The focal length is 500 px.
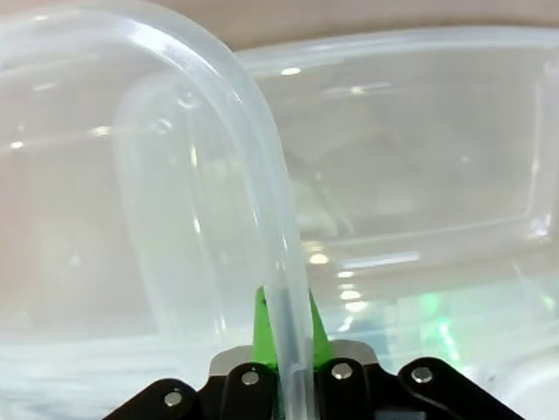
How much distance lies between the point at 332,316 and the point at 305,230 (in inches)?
3.37

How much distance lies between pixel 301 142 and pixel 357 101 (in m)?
0.047

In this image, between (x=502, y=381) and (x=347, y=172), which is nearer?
(x=347, y=172)

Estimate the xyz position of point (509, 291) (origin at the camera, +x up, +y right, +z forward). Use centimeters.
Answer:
(-7.3, 20.4, 41.0)

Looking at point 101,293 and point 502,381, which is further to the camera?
point 502,381

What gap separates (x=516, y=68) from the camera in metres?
0.327

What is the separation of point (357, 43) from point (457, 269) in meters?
0.204

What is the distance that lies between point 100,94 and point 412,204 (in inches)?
9.24

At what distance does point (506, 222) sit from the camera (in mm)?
381

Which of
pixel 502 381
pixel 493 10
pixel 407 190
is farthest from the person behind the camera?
pixel 502 381

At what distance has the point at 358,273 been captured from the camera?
39.3 cm

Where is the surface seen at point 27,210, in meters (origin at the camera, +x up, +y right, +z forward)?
(0.000, -0.183, 0.333)

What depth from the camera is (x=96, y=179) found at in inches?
12.82

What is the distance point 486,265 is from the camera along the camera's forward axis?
398 millimetres

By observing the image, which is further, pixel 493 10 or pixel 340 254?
pixel 340 254

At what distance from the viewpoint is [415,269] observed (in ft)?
1.297

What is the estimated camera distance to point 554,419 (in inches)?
14.94

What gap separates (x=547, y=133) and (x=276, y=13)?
0.224 meters

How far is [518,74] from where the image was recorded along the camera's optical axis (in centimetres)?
32.9

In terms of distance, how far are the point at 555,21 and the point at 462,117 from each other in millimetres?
104

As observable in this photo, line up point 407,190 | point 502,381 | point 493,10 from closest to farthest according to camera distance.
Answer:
point 493,10 < point 407,190 < point 502,381

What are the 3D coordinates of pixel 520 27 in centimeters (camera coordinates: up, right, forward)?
(12.9, 17.1, 31.2)

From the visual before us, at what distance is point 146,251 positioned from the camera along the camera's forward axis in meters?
0.352
